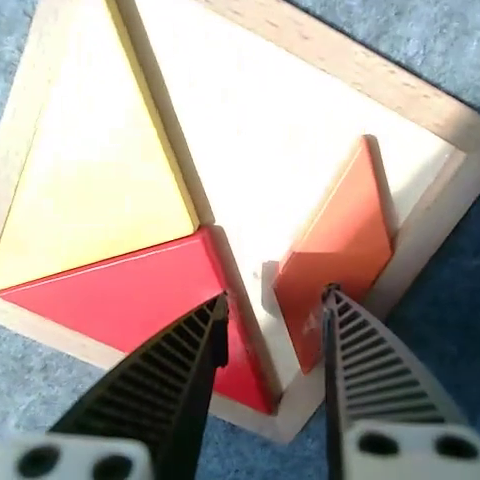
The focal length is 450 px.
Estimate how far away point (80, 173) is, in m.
0.123
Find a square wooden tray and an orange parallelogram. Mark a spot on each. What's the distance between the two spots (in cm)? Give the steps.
Square wooden tray: pixel (478, 150), depth ≈ 11.6 cm
Orange parallelogram: pixel (338, 251), depth ≈ 13.0 cm
Offset across the image ≈ 4.2 cm
Depth offset = 13.0 - 11.6 = 1.4 cm
Straight-line distance = √(offset across the image² + depth offset²) = √(4.2² + 1.4²) = 4.4 cm
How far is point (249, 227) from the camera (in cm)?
13.4
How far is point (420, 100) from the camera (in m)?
0.113
